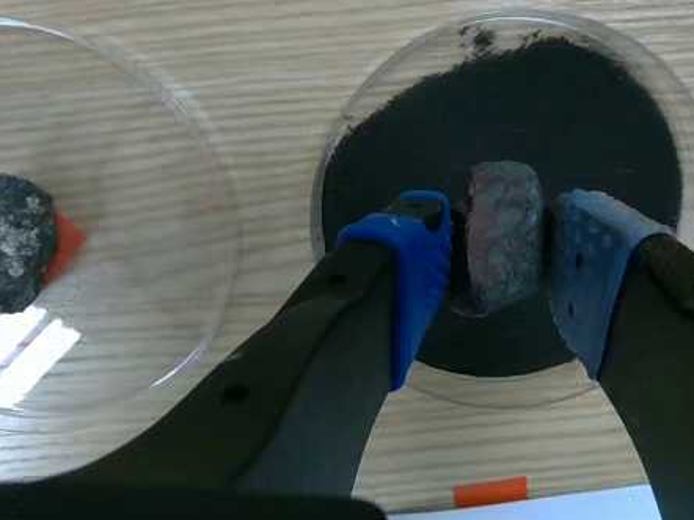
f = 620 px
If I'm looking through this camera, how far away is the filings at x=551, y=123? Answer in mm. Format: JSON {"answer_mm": 145}
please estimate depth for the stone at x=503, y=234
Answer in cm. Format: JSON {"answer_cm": 12.4}
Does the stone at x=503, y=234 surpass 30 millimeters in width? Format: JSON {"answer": false}
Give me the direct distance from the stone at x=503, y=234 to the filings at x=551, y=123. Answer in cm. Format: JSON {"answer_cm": 3.6}
